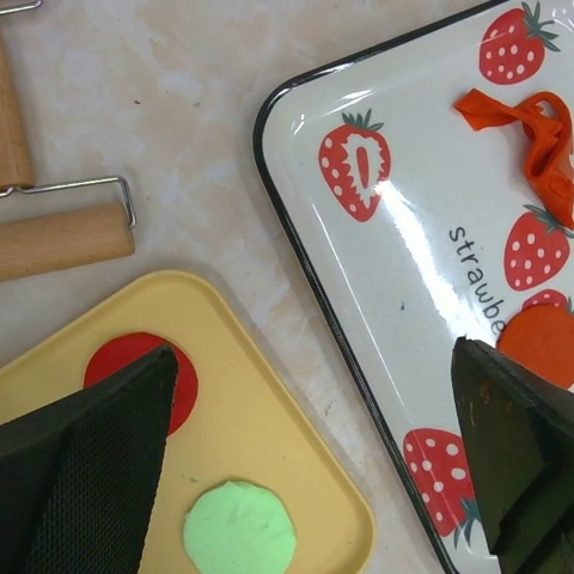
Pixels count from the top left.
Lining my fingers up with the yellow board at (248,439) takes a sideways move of 4.4 centimetres left.
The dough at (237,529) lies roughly 20.6 centimetres from the fingertips.
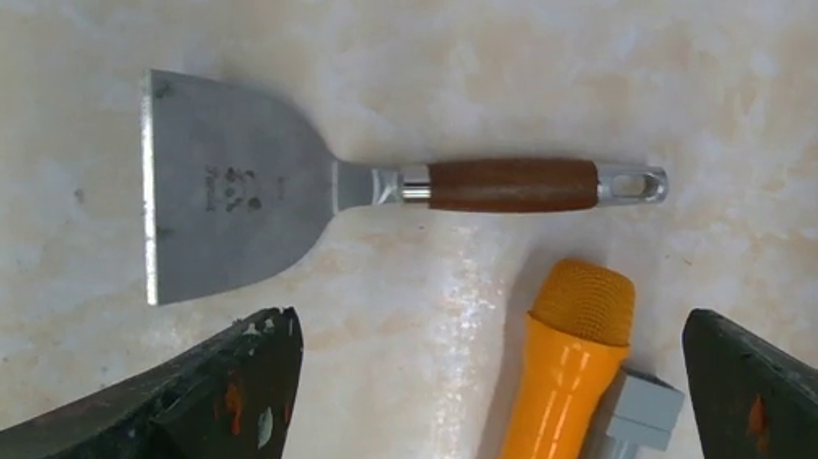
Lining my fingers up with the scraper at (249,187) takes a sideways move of 10.2 centimetres left.
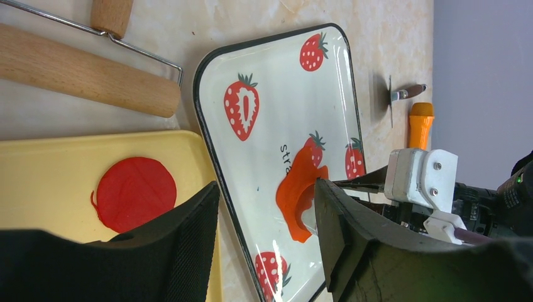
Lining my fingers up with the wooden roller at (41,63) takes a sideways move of 13.3 centimetres left.
